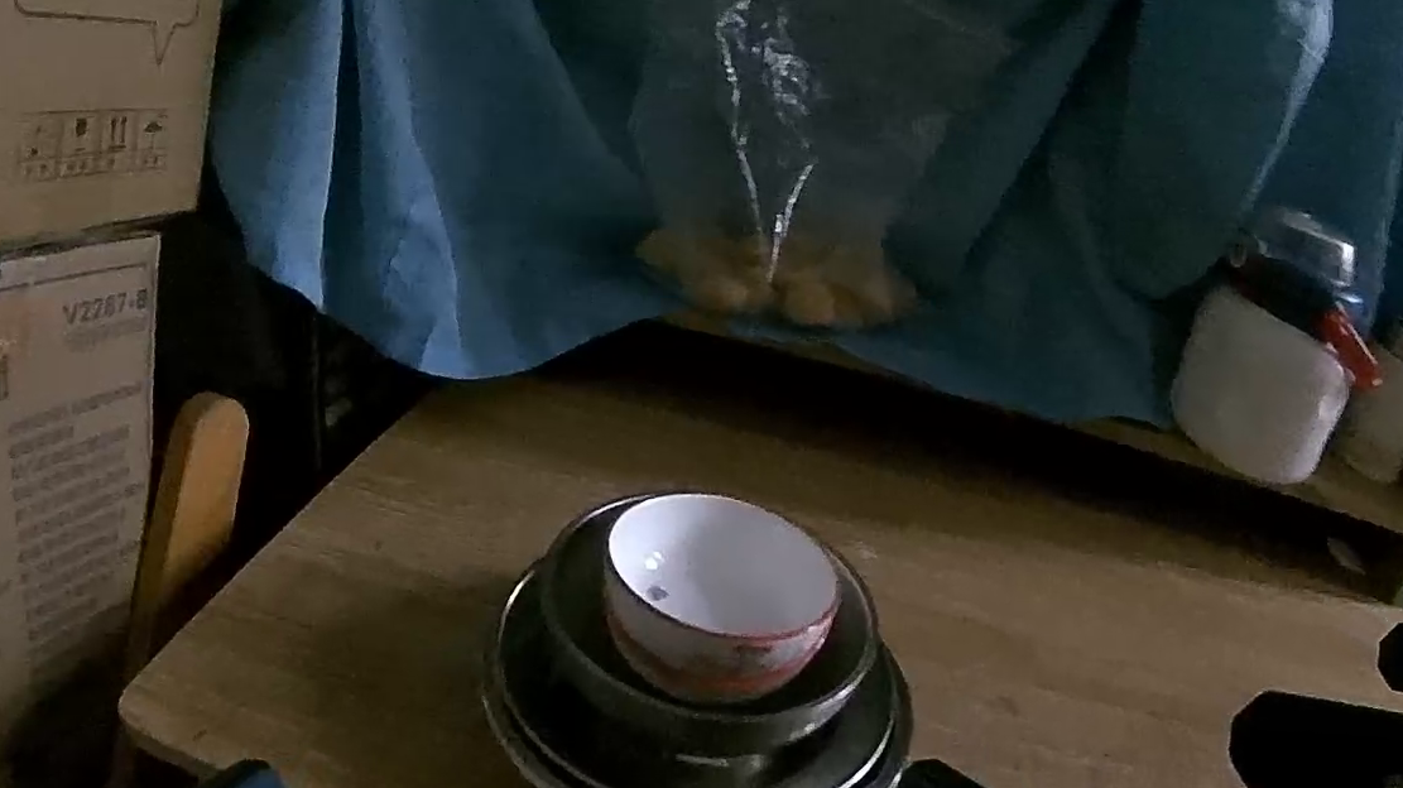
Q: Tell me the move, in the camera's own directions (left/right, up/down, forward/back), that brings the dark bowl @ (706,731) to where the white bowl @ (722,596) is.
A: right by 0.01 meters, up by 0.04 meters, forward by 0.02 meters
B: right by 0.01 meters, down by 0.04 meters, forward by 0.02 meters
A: A
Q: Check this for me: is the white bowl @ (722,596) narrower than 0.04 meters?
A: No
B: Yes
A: A
